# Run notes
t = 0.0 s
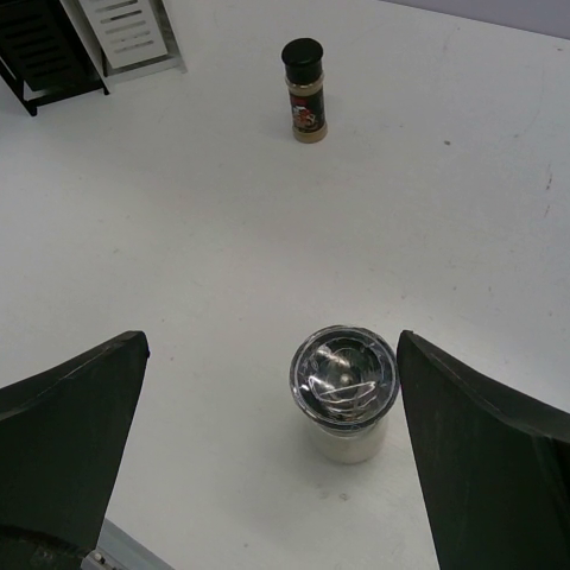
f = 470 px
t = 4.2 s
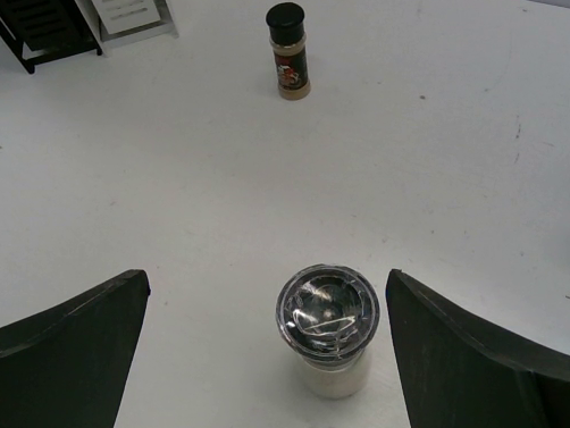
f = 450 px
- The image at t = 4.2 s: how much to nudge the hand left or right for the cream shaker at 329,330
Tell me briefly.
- Maybe 3.3 centimeters to the right.
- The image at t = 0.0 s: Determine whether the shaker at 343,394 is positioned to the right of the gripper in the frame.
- Yes.
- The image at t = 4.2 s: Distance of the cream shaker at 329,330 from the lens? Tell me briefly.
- 26.7 centimeters, roughly.
